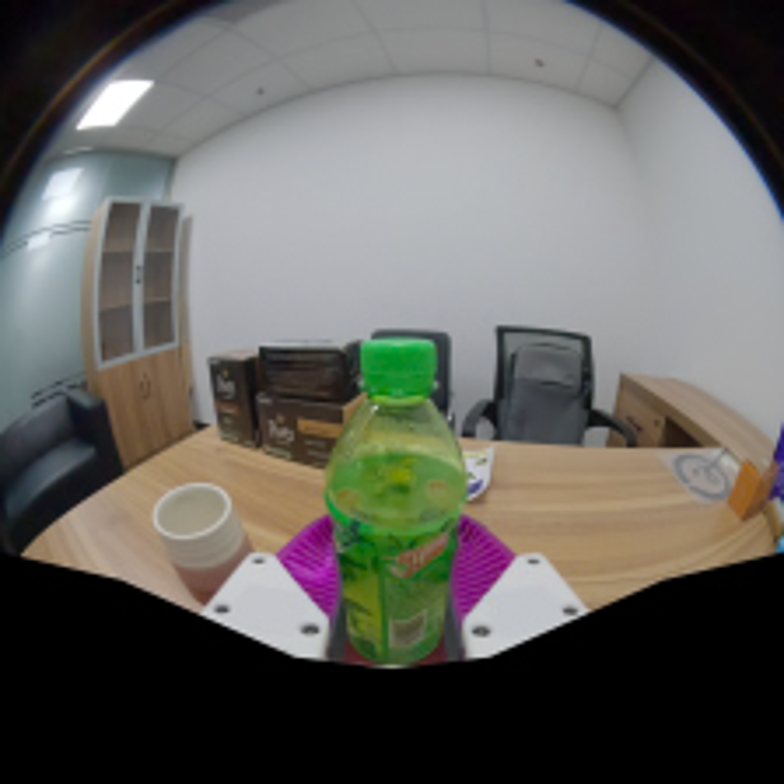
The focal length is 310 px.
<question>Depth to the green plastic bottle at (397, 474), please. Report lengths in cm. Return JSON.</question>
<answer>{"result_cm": 9.1}</answer>
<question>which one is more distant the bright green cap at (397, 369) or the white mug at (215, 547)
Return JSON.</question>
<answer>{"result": "white mug"}</answer>
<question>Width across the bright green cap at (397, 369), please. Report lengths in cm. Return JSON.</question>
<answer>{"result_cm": 2.3}</answer>
